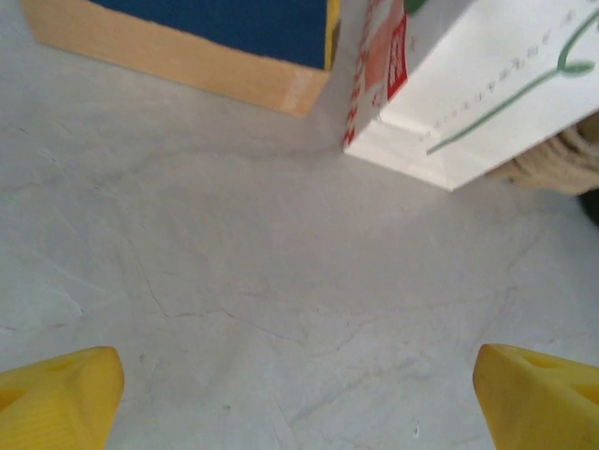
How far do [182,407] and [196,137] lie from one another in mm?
184

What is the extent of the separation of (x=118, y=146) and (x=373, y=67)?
0.670 ft

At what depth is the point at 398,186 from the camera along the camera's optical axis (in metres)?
0.322

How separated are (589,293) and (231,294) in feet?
1.144

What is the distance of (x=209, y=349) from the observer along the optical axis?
0.767ft

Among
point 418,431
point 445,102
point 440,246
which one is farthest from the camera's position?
point 440,246

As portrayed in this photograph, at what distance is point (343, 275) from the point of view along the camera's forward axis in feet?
0.918

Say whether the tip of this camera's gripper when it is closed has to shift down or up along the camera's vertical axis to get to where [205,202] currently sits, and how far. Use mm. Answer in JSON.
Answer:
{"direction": "up", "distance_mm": 52}

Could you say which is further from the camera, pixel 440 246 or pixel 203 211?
pixel 440 246

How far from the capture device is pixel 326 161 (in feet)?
1.004

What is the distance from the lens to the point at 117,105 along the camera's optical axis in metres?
0.264

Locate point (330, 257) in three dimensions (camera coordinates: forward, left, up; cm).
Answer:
(28.1, -2.8, -2.4)

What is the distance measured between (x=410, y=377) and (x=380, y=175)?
16.3 centimetres

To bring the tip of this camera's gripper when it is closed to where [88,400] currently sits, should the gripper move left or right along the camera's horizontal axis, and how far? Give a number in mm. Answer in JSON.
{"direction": "left", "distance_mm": 46}

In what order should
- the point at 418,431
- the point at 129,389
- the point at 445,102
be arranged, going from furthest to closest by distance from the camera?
1. the point at 418,431
2. the point at 445,102
3. the point at 129,389

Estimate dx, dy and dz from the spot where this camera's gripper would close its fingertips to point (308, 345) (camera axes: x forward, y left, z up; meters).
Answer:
(0.162, -0.009, -0.047)

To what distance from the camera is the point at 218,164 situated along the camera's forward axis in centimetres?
27.5

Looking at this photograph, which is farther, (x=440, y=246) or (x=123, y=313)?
(x=440, y=246)

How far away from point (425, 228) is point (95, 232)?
0.835 feet

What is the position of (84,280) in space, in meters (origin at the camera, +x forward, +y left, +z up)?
(0.224, 0.128, -0.033)

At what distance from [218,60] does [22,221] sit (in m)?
0.163

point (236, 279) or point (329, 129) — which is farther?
point (329, 129)

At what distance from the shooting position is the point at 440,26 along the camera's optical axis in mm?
201

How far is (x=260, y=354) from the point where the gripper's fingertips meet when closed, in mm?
160

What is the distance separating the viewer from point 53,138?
0.243 metres

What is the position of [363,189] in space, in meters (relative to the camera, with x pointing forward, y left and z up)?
(0.309, -0.058, 0.030)

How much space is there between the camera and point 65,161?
0.241 m
